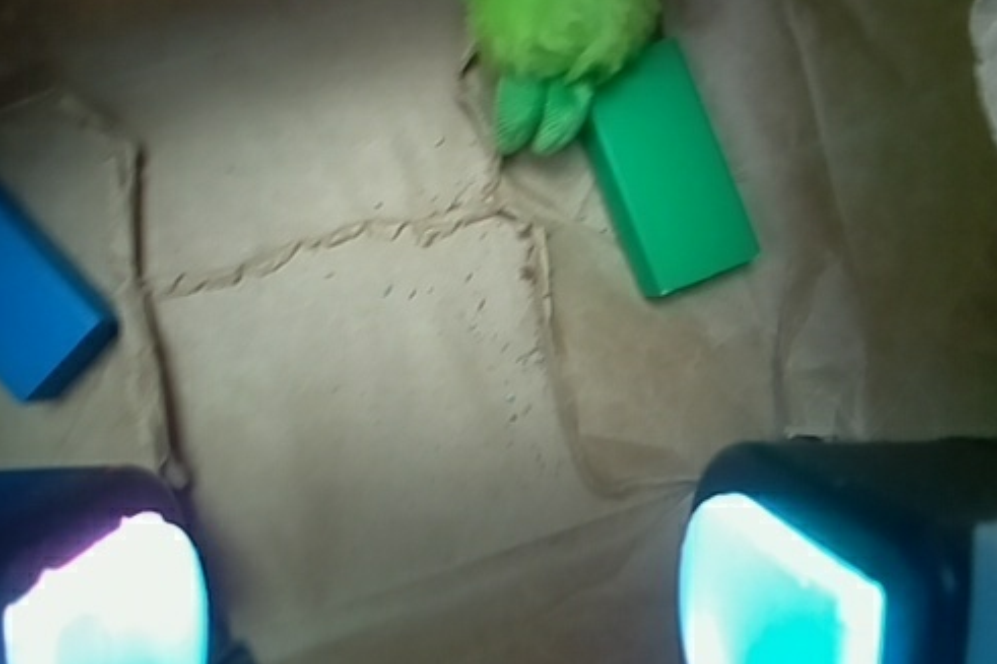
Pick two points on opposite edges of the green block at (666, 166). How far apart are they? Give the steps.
True span ≈ 3.2 cm
Endpoints: (603, 192), (718, 146)
Span in pixels = sqrt((718 - 603)^2 + (192 - 146)^2) = 124 px
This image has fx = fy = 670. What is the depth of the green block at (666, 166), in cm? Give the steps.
Distance from the camera = focal length * true span / span in pixels = 670 * 3.2 / 124 = 17.3 cm
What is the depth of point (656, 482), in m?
0.173
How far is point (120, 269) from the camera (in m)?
0.179
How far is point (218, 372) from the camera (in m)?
0.177
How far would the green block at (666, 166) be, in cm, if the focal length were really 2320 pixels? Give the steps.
Distance from the camera = focal length * true span / span in pixels = 2320 * 3.2 / 124 = 59.9 cm
